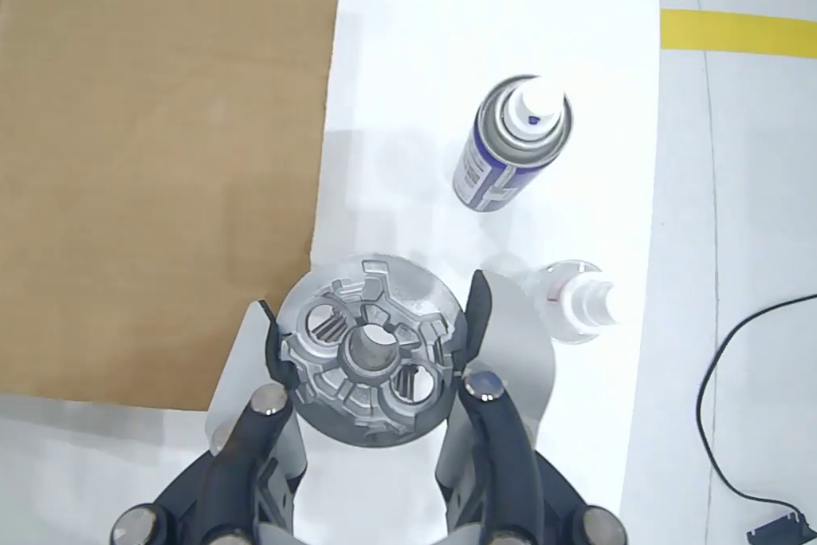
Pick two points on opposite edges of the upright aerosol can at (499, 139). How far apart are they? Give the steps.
Real span ≈ 3.9 cm
Edges: (473, 122), (543, 168)
Apparent span = √((543 - 473)² + (168 - 122)²) = 84 px
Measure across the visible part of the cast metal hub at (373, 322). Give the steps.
Real span ≈ 5.6 cm
Edges: (353, 445), (385, 255)
Apparent span = √((385 - 353)² + (445 - 255)²) = 193 px
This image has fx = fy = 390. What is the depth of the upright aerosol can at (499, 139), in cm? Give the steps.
Depth = focal length · real span / apparent span = 390 · 3.9 / 84 = 18.1 cm
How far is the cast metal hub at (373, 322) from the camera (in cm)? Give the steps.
Depth = focal length · real span / apparent span = 390 · 5.6 / 193 = 11.3 cm
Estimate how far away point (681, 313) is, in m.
0.78
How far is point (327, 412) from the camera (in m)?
0.11
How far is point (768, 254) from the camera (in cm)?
77.7
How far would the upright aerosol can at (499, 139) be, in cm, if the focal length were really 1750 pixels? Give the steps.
Depth = focal length · real span / apparent span = 1750 · 3.9 / 84 = 81.2 cm
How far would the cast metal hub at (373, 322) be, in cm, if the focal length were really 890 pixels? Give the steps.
Depth = focal length · real span / apparent span = 890 · 5.6 / 193 = 25.8 cm
